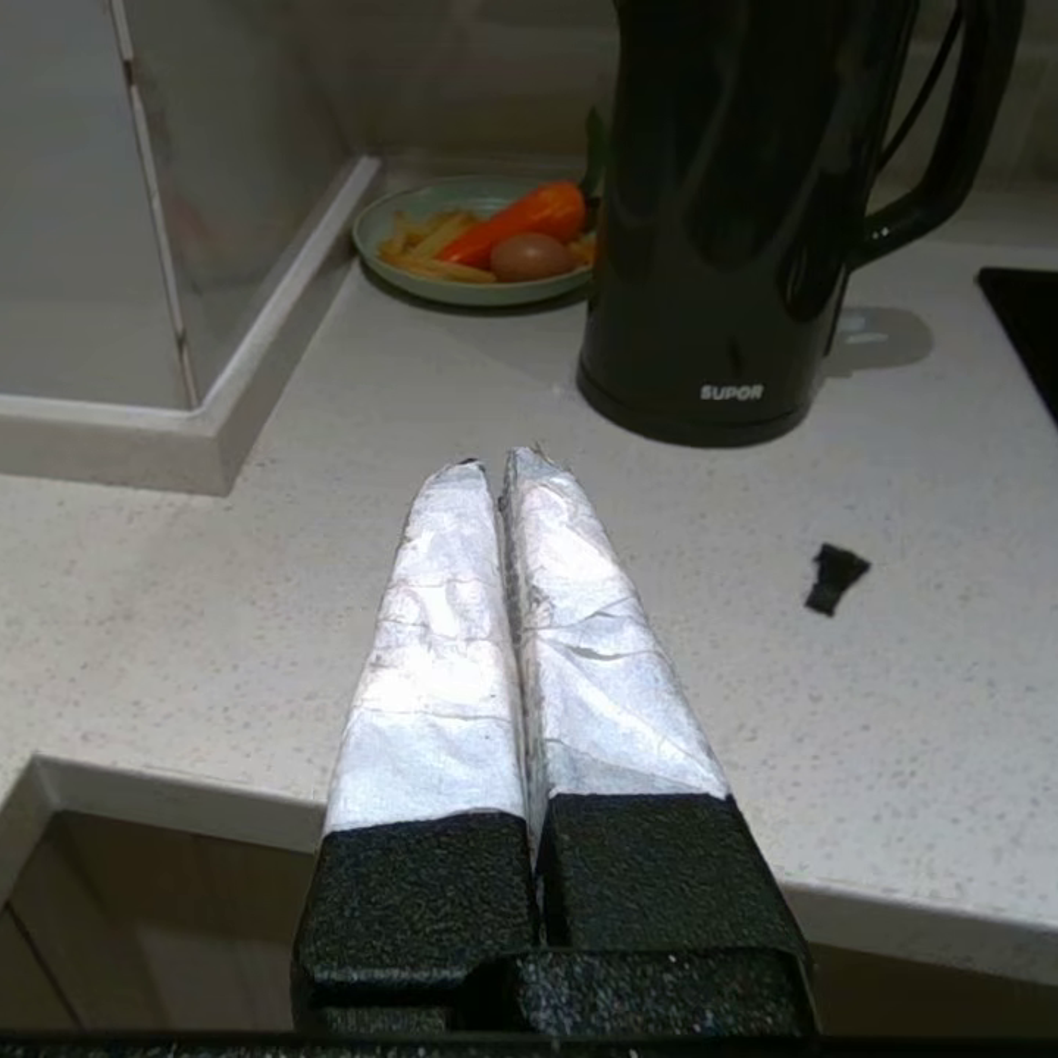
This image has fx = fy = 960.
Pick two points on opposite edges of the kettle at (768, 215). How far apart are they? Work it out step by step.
Real span ≈ 18.3 cm
Edge pixels: (597, 202), (934, 229)
Apparent span = √((934 - 597)² + (229 - 202)²) = 338 px
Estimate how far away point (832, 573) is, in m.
0.459
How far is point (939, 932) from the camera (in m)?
0.342
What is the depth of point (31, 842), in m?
0.392
